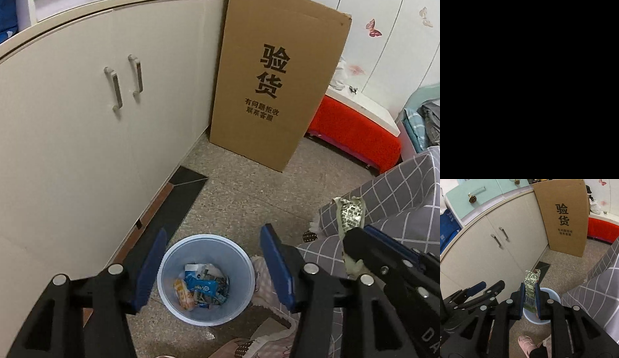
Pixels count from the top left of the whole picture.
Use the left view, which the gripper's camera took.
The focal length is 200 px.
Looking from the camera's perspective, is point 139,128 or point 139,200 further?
point 139,200

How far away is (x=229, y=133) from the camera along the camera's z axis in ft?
3.217

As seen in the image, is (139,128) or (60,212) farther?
(139,128)

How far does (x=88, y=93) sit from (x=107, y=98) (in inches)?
2.11

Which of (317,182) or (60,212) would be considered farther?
(317,182)

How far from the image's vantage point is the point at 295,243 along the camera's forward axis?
0.811 metres

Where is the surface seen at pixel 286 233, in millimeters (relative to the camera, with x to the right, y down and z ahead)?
(294, 239, 835)

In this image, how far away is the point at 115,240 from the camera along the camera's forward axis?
0.595 meters

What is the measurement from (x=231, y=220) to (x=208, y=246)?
29.0cm

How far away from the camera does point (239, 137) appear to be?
0.978 metres

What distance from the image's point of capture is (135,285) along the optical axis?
0.068 m

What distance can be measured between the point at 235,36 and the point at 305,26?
10.25 inches

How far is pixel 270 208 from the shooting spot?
0.896 metres

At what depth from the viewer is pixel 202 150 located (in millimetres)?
1040

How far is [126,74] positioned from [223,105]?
579 mm

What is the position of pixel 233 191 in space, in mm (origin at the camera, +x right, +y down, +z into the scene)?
(60, 58, 920)

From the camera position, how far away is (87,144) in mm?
338
